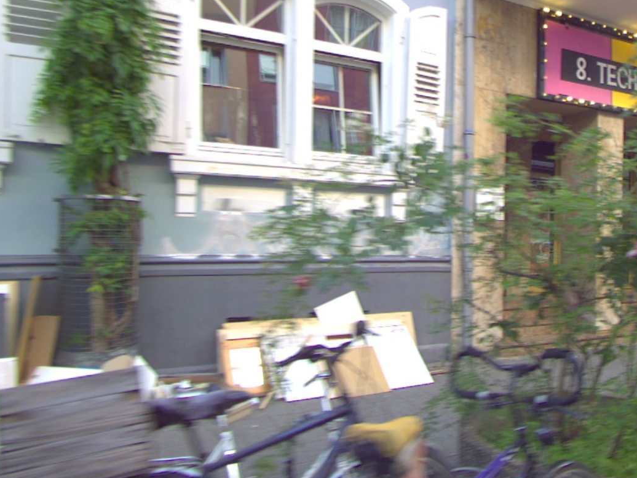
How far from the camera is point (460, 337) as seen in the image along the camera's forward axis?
6.55m

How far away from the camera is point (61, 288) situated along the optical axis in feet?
16.5

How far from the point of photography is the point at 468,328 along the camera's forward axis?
6.52m

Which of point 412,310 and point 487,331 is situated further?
point 487,331

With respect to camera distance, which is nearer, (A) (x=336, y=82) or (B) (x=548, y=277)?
(B) (x=548, y=277)

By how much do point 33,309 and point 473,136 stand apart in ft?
15.0

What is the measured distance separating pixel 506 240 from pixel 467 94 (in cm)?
412

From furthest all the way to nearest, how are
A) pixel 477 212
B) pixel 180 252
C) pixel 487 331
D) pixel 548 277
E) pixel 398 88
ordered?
pixel 487 331 → pixel 398 88 → pixel 180 252 → pixel 548 277 → pixel 477 212

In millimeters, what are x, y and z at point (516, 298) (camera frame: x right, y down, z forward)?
(1074, 309, 3174)

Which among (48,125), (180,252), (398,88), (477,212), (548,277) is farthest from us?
(398,88)

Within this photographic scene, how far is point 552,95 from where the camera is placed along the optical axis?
6991mm

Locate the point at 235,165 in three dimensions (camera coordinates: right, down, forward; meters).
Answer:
(-0.72, -0.63, 5.53)

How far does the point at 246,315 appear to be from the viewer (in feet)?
18.8

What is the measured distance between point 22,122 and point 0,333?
151 cm

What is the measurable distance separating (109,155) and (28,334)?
1.44 m

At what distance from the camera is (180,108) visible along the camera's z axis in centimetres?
535

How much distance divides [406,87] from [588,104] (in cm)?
281

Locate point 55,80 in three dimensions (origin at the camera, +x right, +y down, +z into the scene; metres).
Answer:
(-2.00, -1.18, 5.02)

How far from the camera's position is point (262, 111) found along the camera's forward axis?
1165 centimetres

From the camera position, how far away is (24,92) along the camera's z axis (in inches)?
195

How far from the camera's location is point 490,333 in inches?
267

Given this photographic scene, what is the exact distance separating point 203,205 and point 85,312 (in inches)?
50.1

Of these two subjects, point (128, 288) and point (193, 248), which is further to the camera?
point (193, 248)
